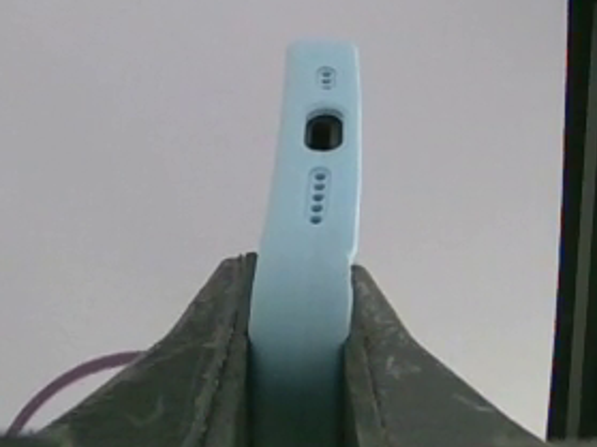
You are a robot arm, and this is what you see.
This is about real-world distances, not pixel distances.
Input: What's the spatial distance between the spot at x=409, y=146 and the spot at x=328, y=56?
Output: 29.1in
Input: Along the viewing direction, how far away is the spot at x=93, y=424?
Output: 3.2in
Input: Checking: how far is the spot at x=39, y=185 from my camera right now?
Output: 29.2in
Input: What distance separates the spot at x=73, y=31 from the camera?
Output: 29.0in
Input: what is distance between the spot at x=523, y=253 and the spot at x=39, y=185
Output: 18.6in
Input: Which is closest to the camera between the spot at x=328, y=56 and the spot at x=366, y=9?
Output: the spot at x=328, y=56
Input: What depth would a depth sensor at the camera report for the spot at x=409, y=146?
Output: 33.8in
